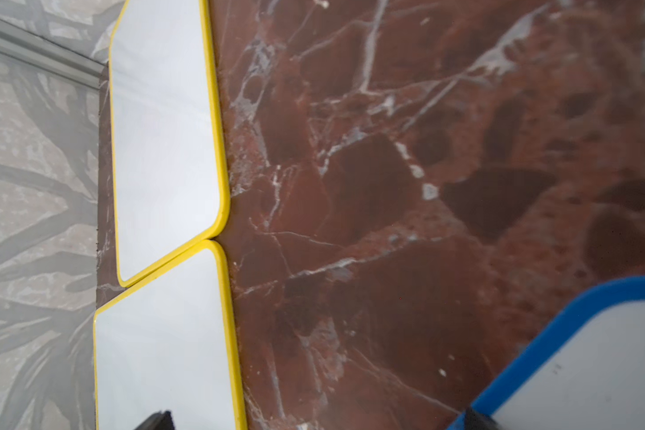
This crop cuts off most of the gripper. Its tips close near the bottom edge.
Determine the axial distance between the fingertips and the yellow-rimmed whiteboard @ (170, 176).
A: 13 in
B: 4 in
C: 21 in
D: 7 in
D
Before approaching the blue-rimmed whiteboard @ (625, 395), how far must I move horizontally and vertically to be lined up?
A: 3 in left, 1 in down
B: 3 in right, 1 in up
C: 3 in left, 1 in up
D: 3 in right, 1 in down
B
Is the yellow-rimmed whiteboard @ (170, 176) on the left or right of the gripper as seen in the photo?
A: right
B: left
B
